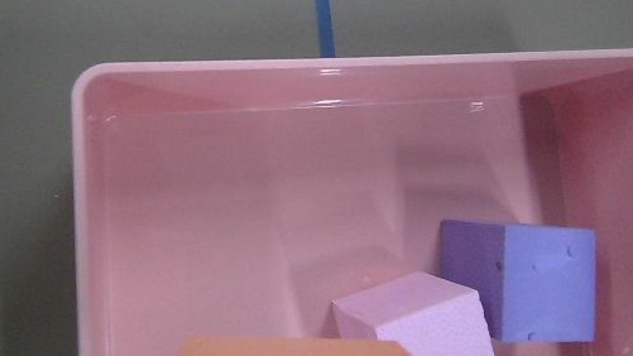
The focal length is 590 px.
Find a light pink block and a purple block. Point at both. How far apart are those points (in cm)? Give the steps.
Light pink block: at (425, 312), depth ≈ 28.9 cm
Purple block: at (531, 272), depth ≈ 30.3 cm
Difference in the image plane ≈ 6.1 cm
Depth difference = 30.3 - 28.9 = 1.4 cm
Straight-line distance = √(difference in the image plane² + depth difference²) = √(6.1² + 1.4²) = 6.3 cm
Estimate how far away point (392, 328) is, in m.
0.28
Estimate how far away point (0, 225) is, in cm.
31.3
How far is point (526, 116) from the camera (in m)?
0.38
